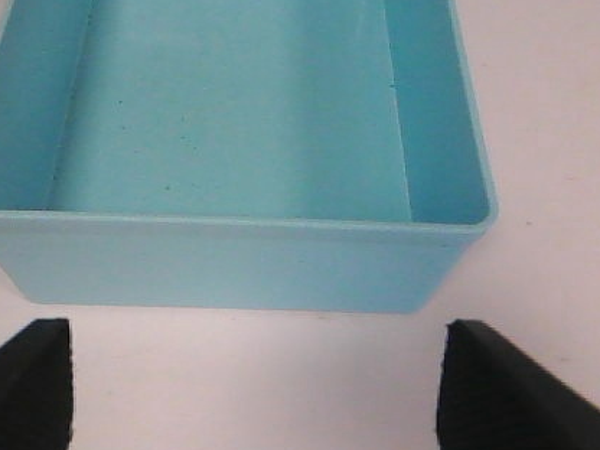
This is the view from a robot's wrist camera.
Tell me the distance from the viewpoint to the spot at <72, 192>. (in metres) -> 0.414 m.
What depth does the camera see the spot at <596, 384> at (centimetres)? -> 38.5 cm.
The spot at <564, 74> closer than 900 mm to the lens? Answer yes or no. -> Yes.
